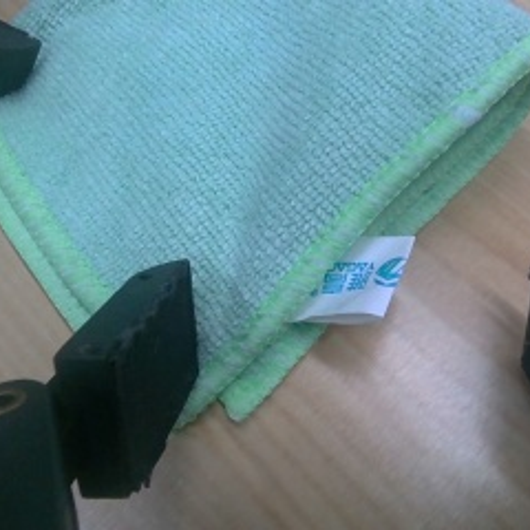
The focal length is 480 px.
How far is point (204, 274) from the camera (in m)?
0.093
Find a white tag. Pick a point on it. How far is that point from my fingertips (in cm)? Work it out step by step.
Where the fingertips would meet: at (357, 292), depth: about 11.2 cm
White tag: at (350, 299), depth: about 8.8 cm
Forward = object depth - fingertip depth = 8.8 - 11.2 = -2.4 cm
Right of the fingertips: about -0.3 cm
Down from the fingertips: about 0.0 cm
Straight-line distance = sqrt(forward^2 + right^2 + down^2) = sqrt((-2.4)^2 + (-0.3)^2 + 0.0^2) = 2.4 cm
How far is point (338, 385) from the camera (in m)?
0.103
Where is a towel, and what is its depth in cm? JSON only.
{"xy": [230, 135], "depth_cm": 10.0}
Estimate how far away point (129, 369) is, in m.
0.064
